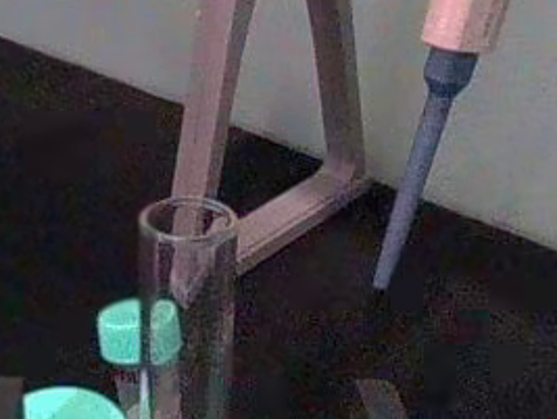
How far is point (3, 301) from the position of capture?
1.378 feet

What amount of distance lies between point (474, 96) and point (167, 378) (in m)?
0.369

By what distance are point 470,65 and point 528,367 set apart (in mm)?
167

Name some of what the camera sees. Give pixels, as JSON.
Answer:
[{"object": "test tube", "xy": [186, 309]}]

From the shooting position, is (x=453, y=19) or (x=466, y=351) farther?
(x=466, y=351)

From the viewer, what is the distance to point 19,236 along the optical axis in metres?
0.470

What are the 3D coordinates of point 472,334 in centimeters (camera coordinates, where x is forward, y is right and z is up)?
(42.0, 9.1, -5.9)

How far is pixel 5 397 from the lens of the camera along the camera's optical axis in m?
0.150

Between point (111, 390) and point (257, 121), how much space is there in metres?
0.274

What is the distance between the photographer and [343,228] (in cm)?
49.5

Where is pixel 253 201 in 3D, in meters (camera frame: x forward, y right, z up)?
(0.519, -0.017, 0.006)

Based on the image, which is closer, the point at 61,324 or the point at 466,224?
the point at 61,324

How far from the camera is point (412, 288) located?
448mm

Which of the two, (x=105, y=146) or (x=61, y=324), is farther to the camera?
(x=105, y=146)

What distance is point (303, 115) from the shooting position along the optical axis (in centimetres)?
57.1

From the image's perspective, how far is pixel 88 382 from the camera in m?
0.375

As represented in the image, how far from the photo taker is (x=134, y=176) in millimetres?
539

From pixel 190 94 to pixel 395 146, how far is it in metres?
0.178
